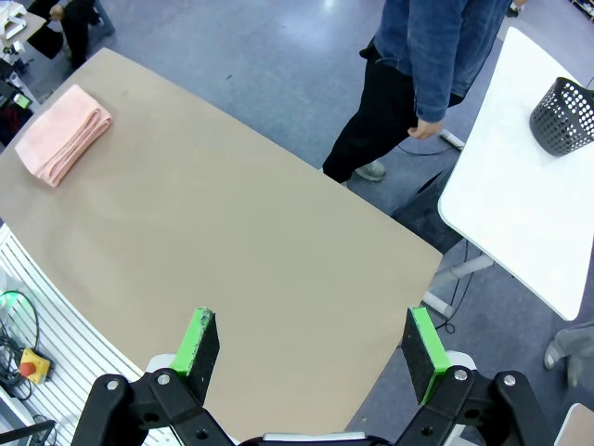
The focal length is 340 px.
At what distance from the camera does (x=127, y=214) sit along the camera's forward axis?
0.708m

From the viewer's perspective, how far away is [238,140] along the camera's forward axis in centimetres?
79.1

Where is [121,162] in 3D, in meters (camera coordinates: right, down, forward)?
(-0.441, -0.167, 0.744)

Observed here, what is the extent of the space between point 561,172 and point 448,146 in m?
1.116

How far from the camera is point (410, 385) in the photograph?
1.513 m

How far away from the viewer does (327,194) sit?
771 millimetres

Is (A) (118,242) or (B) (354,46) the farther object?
(B) (354,46)

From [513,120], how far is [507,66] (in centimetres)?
30.6

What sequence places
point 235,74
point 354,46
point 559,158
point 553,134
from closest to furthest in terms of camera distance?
1. point 553,134
2. point 559,158
3. point 235,74
4. point 354,46

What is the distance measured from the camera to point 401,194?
1.830 meters

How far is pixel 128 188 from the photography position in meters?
0.726

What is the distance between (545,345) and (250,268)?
1.964 metres

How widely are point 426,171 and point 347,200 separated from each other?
4.373 ft

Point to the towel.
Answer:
[63,133]

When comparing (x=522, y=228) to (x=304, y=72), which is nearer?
(x=522, y=228)

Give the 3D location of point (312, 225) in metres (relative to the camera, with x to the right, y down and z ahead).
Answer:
(0.031, -0.009, 0.744)

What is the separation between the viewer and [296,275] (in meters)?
0.707

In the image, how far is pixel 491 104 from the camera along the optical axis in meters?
0.956
